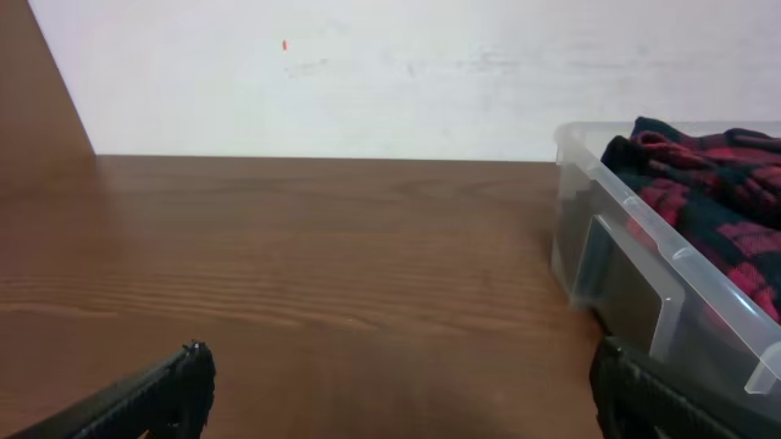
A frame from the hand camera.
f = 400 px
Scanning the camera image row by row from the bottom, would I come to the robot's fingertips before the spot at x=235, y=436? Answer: no
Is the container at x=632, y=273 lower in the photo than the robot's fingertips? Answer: no
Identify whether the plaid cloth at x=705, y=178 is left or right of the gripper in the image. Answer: right
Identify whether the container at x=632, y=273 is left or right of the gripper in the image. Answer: right
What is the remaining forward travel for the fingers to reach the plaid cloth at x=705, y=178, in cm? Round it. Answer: 17
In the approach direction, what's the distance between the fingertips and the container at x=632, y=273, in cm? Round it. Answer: 14
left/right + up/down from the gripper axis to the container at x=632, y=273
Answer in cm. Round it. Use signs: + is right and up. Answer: 15, -7
